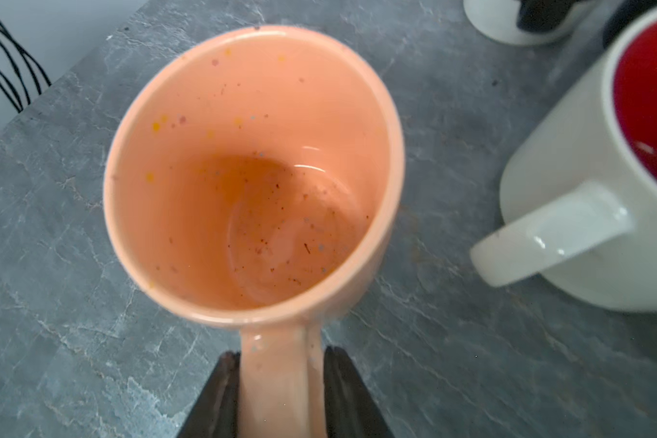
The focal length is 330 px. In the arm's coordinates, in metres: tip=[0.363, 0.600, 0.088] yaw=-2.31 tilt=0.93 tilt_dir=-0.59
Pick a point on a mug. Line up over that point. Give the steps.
Mug: at (630, 179)
Going straight down, the gripper lands at: (279, 365)
Error right in the picture ≈ 0.098 m
Error up in the picture ≈ 0.041 m
Picture right, in the arm's axes = (cos(yaw), sin(yaw)) = (cos(-2.31), sin(-2.31)) = (-0.674, -0.739)
Picture up, in the arm's axes = (-sin(yaw), cos(yaw)) = (0.739, -0.674)
Move = error right * picture right + error up * picture up = 0.098 * (-0.674, -0.739) + 0.041 * (0.739, -0.674) = (-0.036, -0.100) m
Goal = tip + move = (0.363, 0.600) + (-0.036, -0.100) = (0.327, 0.500) m
Length of the move = sqrt((-0.036)^2 + (-0.100)^2) = 0.106 m
Lined up before the move (within 0.02 m)? 0.106 >= 0.02, so no
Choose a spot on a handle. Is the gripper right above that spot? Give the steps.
Handle: at (585, 218)
Going straight down, the gripper lands at: (279, 365)
Error right in the picture ≈ 0.092 m
Error up in the picture ≈ 0.035 m
Picture right, in the arm's axes = (cos(yaw), sin(yaw)) = (cos(-2.31), sin(-2.31)) = (-0.674, -0.739)
Picture up, in the arm's axes = (-sin(yaw), cos(yaw)) = (0.739, -0.674)
Move = error right * picture right + error up * picture up = 0.092 * (-0.674, -0.739) + 0.035 * (0.739, -0.674) = (-0.036, -0.092) m
Goal = tip + move = (0.363, 0.600) + (-0.036, -0.092) = (0.327, 0.508) m
Length of the move = sqrt((-0.036)^2 + (-0.092)^2) = 0.099 m
Lined up (within 0.02 m)? 0.099 >= 0.02, so no
